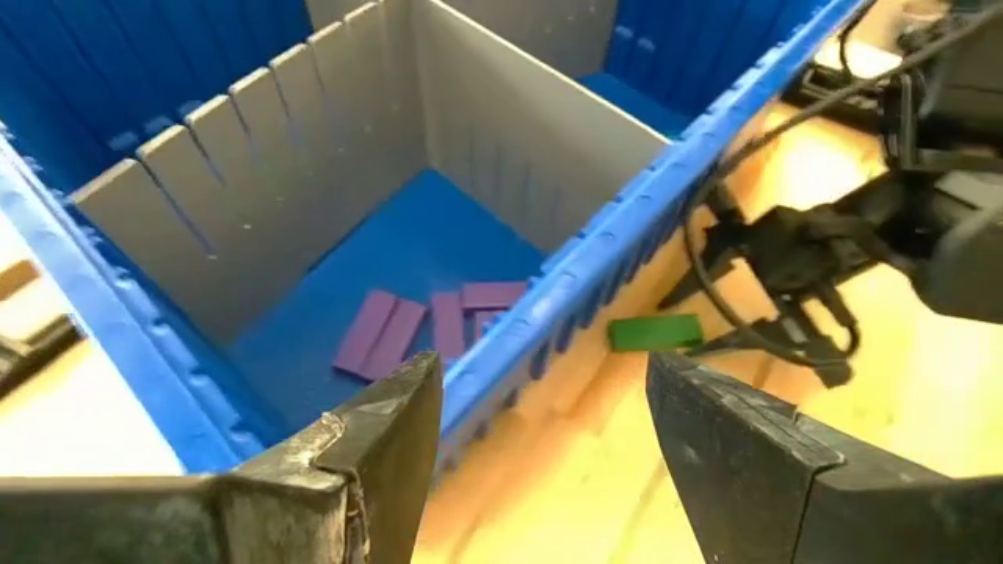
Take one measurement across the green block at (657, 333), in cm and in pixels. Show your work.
Physical size ≈ 7.9 cm
Endpoints: (608, 336), (701, 331)
Apparent size = sqrt((701 - 608)^2 + (336 - 331)^2) = 93 px
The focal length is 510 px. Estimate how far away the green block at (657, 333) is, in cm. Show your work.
Depth = focal length * physical size / apparent size = 510 * 7.9 / 93 = 43.3 cm
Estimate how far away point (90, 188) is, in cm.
26.6
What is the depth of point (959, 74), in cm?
29.3
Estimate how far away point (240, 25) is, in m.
0.461
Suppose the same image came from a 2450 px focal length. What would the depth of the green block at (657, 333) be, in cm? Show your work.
Depth = focal length * physical size / apparent size = 2450 * 7.9 / 93 = 208.1 cm
